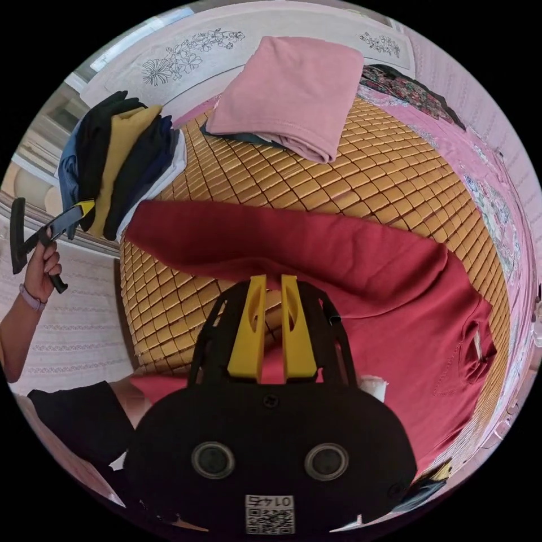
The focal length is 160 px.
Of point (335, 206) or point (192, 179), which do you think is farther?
point (192, 179)

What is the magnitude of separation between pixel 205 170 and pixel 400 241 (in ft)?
1.313

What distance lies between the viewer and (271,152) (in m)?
0.265

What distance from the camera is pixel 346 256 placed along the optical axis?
0.192 meters

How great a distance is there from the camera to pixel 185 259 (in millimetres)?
253

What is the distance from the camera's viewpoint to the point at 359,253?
7.43 inches

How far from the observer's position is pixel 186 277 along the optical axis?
251 mm

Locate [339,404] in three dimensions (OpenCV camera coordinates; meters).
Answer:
(0.023, 0.044, 0.041)

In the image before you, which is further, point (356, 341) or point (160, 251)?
point (160, 251)

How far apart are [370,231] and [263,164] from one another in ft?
0.748

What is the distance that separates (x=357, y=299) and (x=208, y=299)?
21.3 centimetres

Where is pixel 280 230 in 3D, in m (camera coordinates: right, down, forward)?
(0.012, -0.065, 0.220)

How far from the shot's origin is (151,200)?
0.305 metres

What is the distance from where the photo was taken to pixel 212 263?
235mm

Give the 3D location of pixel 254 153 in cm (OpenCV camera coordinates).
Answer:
(-3.8, -25.4, 27.4)

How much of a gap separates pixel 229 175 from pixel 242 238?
0.157m

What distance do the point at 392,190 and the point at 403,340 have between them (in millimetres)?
236

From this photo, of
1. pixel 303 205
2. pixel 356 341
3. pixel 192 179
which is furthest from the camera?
pixel 192 179

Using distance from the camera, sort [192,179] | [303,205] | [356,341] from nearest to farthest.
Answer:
[356,341], [303,205], [192,179]

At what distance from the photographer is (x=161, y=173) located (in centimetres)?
26.4

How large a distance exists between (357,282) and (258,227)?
0.158 m

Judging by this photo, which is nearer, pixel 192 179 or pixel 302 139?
pixel 302 139

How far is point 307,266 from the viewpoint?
204 mm
